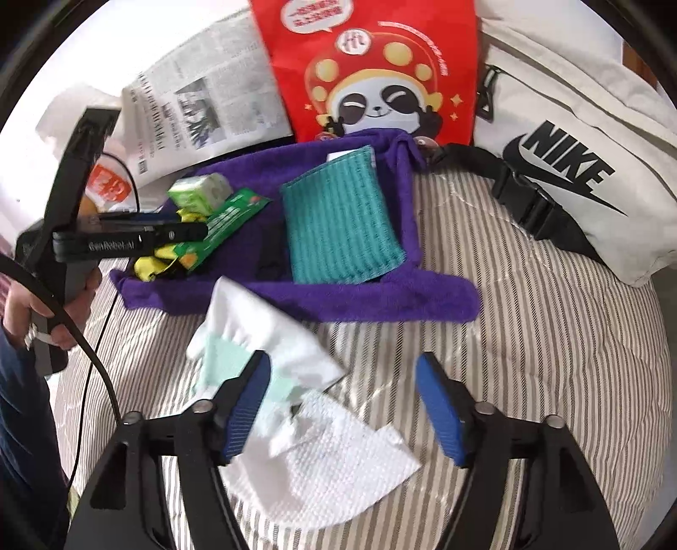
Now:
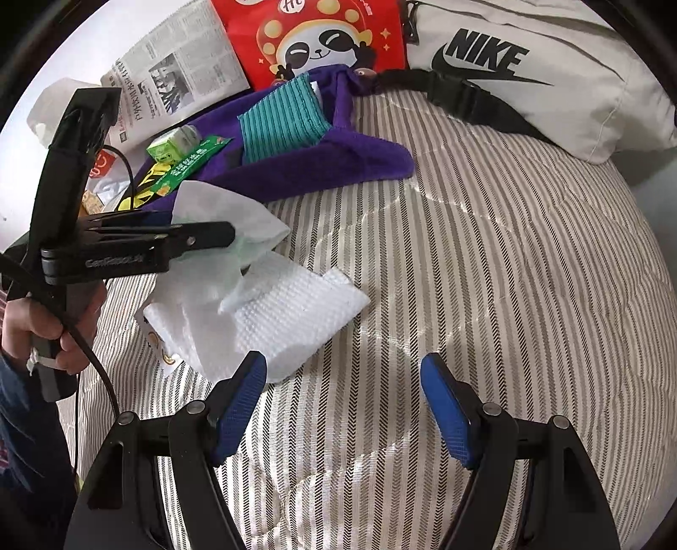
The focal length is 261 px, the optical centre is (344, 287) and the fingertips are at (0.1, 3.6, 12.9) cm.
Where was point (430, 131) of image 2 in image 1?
[495, 248]
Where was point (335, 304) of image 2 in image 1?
[388, 464]
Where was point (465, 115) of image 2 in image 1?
[532, 228]
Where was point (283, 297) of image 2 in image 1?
[336, 446]
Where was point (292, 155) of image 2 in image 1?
[354, 287]
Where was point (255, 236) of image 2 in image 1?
[306, 374]
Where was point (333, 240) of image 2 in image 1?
[392, 393]
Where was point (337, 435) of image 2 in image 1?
out of view
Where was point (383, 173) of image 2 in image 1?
[448, 315]
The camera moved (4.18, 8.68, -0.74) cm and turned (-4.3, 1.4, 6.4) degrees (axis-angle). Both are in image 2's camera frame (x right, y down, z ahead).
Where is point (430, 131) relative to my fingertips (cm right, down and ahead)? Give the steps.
Same point in image 1: (495, 248)
Lens distortion: too large to triangulate
Estimated depth ~ 21.2 cm
Right of the camera ~ 8.5 cm
Down from the camera ~ -15.2 cm
Offset = (right, down, depth) - fingertips = (8.5, -15.2, 21.2) - (0.1, 3.6, 12.9) = (8.4, -18.8, 8.3) cm
Between the fingers? no
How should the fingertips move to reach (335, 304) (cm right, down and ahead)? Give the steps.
Same point in image 1: (388, 464)
Lens distortion: too large to triangulate
Estimated depth ~ 15.3 cm
Right of the camera = (x - centre x) * depth / focal length = (335 - 344) * 15.3 / 261 = -0.5 cm
Down from the camera = (y - centre y) * depth / focal length = (304 - 287) * 15.3 / 261 = 1.0 cm
Offset = (right, down, depth) - fingertips = (-0.5, 1.0, 15.3) - (0.1, 3.6, 12.9) = (-0.6, -2.6, 2.4) cm
Between the fingers? no
